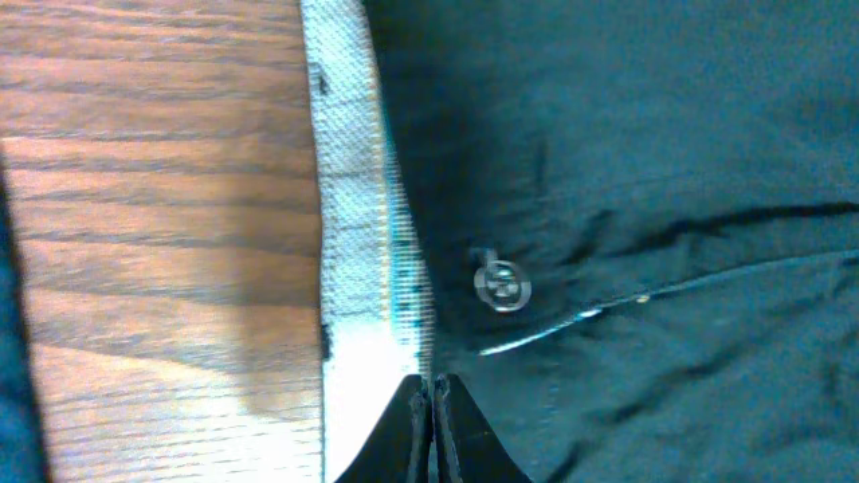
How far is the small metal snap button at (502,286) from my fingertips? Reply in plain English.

Measured from the fingertips, the small metal snap button at (502,286) is 47 mm away.

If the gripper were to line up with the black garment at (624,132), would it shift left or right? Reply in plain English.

With the gripper as reference, the black garment at (624,132) sits to the right.

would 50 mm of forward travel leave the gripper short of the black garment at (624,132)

Yes

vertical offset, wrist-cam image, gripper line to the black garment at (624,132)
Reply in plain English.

In the gripper frame, the vertical correction needed to align with the black garment at (624,132) is 42 mm up.

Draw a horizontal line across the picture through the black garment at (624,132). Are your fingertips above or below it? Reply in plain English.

The fingertips appear below the black garment at (624,132) in the picture.

